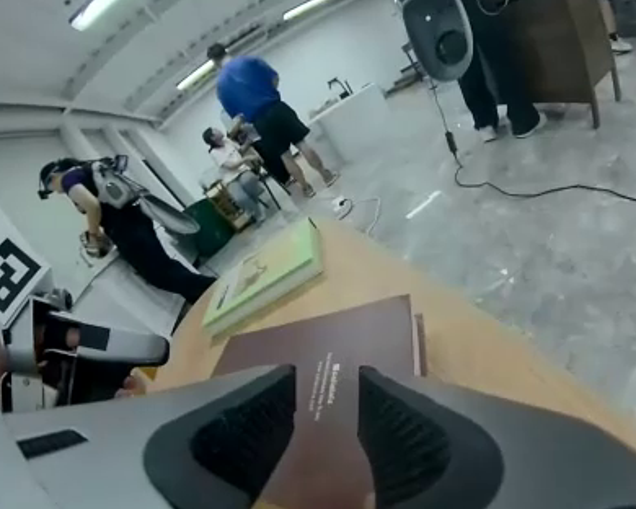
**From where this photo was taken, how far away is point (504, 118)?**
About 130.4 cm

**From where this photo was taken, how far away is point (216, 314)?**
About 40.9 cm

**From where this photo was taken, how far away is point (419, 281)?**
About 24.6 cm

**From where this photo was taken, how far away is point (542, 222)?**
About 67.4 cm

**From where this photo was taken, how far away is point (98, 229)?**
About 132.3 cm

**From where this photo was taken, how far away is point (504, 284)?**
About 64.1 cm

